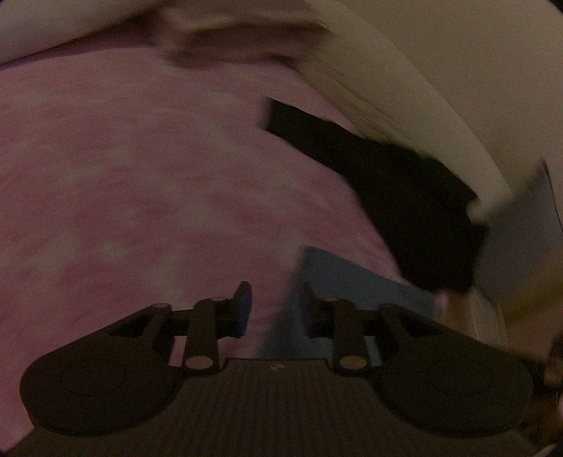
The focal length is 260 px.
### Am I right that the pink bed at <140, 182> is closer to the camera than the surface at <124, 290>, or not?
no

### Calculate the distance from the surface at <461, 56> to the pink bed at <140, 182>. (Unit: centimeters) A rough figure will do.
roughly 95 cm

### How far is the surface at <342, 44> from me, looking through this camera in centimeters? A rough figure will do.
The depth is 62 cm.

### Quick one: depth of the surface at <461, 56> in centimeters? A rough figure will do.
Approximately 55 cm.

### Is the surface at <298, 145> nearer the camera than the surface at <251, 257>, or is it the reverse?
The surface at <251, 257> is in front.

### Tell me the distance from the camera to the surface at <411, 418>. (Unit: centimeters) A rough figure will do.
Around 4 cm.

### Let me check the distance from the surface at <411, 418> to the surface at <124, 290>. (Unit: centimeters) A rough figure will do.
It's about 23 cm.

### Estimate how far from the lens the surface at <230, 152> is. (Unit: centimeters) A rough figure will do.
Maybe 37 cm.

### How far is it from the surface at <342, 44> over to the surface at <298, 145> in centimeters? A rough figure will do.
Around 43 cm, point to point.

